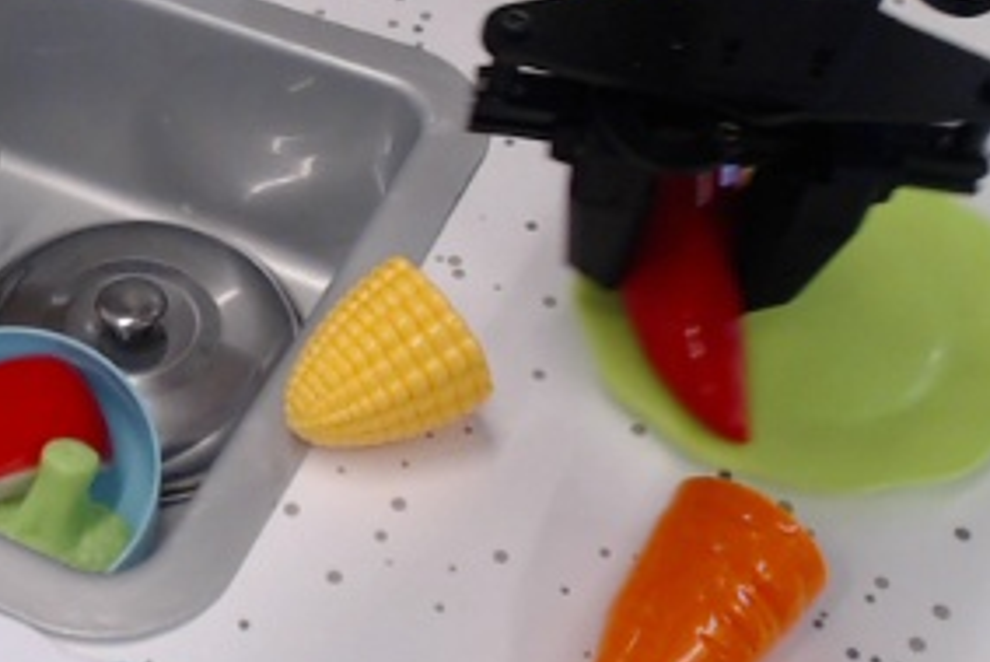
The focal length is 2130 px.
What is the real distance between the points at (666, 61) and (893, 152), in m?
0.052
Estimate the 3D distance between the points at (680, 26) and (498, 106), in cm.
3.8
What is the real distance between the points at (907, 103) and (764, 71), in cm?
3.1
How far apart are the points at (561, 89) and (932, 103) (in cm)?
6.9
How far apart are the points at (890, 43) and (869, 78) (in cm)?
1.0
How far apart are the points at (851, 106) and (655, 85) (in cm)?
3.7
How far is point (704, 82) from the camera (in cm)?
39.3
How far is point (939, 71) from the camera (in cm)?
40.3
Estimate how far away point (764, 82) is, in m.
0.391
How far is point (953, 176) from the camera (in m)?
0.416
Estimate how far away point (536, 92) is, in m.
0.418
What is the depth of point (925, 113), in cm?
39.7
